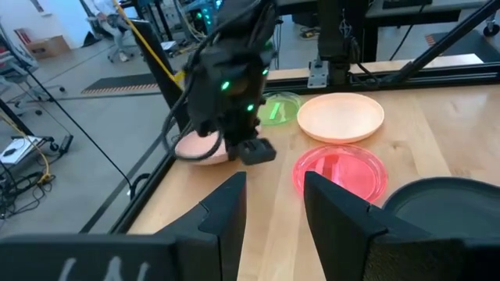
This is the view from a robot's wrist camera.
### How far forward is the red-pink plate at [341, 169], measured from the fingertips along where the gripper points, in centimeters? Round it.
32

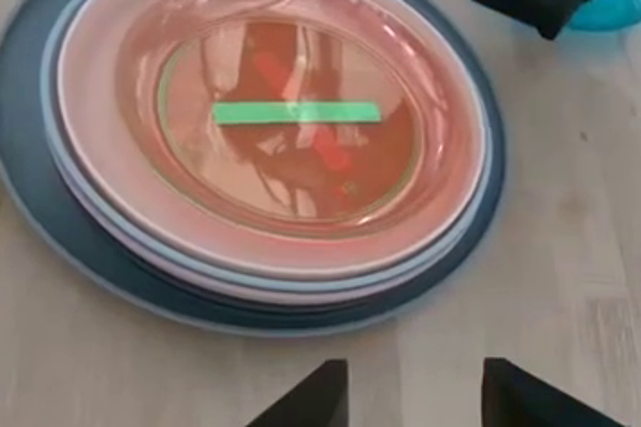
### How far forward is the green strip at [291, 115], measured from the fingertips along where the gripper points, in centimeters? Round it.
18

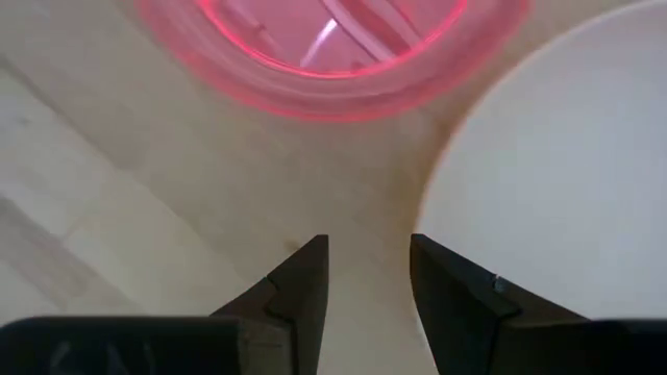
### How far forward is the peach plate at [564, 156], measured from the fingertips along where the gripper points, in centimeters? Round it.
3

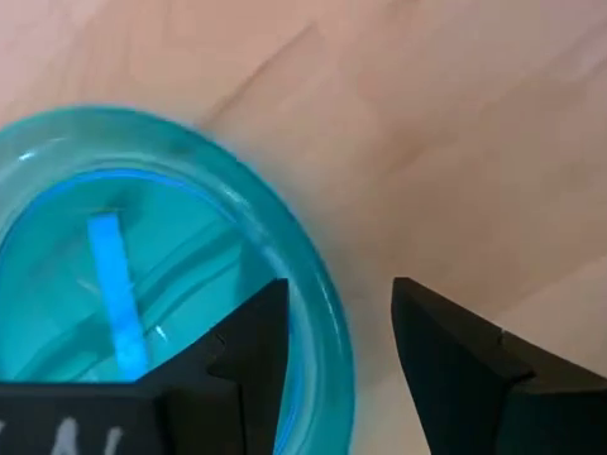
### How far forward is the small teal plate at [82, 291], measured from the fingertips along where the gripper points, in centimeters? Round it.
3

